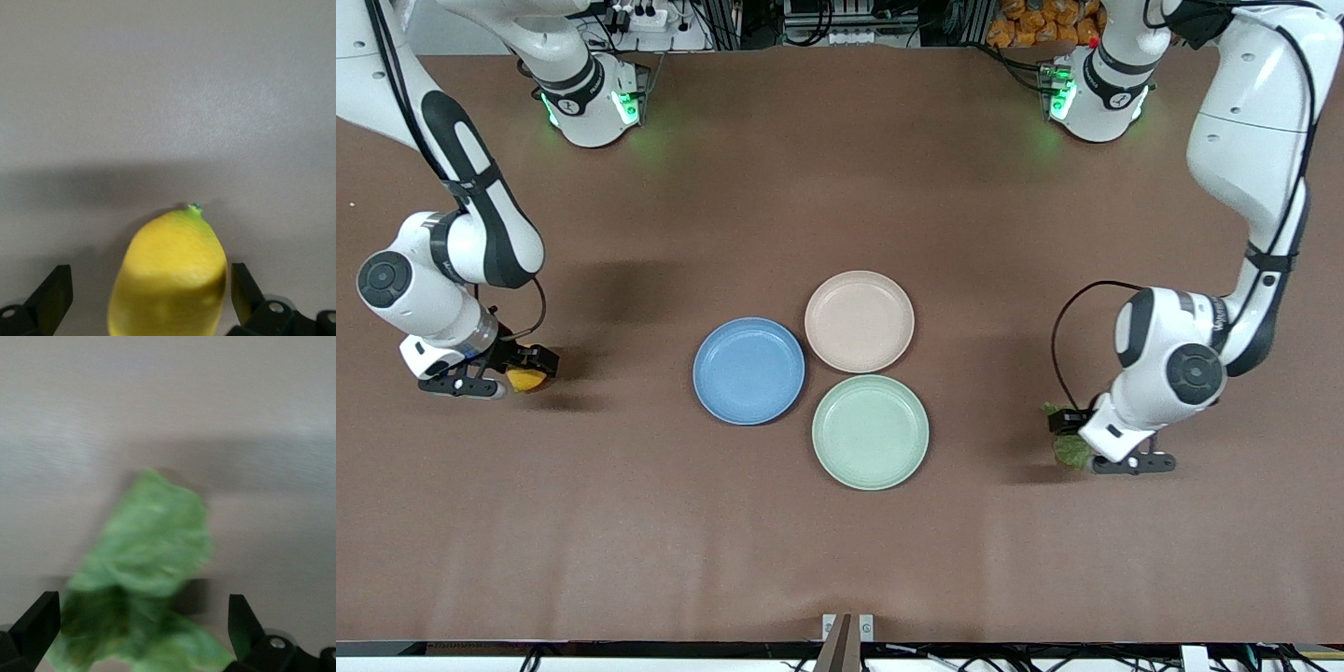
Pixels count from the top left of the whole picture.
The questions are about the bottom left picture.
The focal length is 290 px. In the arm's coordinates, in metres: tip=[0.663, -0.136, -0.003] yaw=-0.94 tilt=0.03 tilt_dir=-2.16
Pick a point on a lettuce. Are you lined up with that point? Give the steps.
Lettuce: pixel (146, 563)
Going straight down, the gripper lands at: (144, 607)
Gap right in the picture ≈ 0.003 m
Gap up in the picture ≈ 0.033 m
Picture right, in the arm's axes = (cos(yaw), sin(yaw)) = (cos(-0.94), sin(-0.94)) = (0.590, -0.808)
Picture up, in the arm's axes = (-sin(yaw), cos(yaw)) = (0.808, 0.590)
Move = gap right * picture right + gap up * picture up = 0.003 * (0.590, -0.808) + 0.033 * (0.808, 0.590) = (0.028, 0.017) m
New position = tip + move = (0.663, -0.136) + (0.028, 0.017) = (0.691, -0.119) m
Length of the move = sqrt(0.028^2 + 0.017^2) = 0.033 m
Lined up (within 0.02 m)? 0.033 >= 0.02, so no
